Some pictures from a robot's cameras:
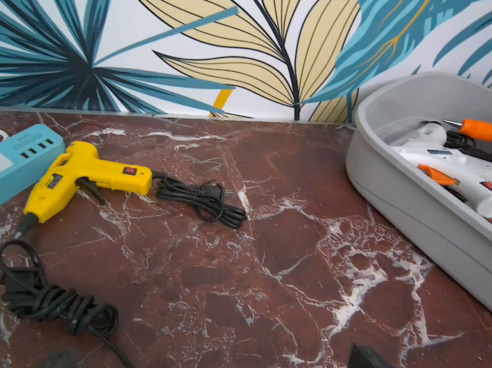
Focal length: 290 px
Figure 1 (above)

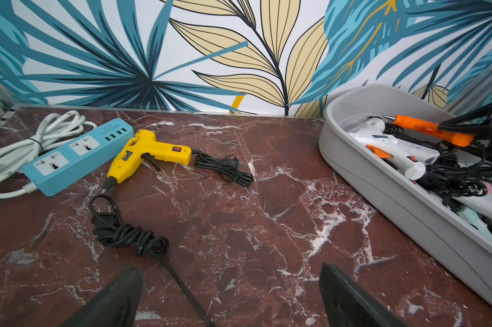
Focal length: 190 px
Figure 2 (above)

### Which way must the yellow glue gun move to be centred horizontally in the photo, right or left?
right

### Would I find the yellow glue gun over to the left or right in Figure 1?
left

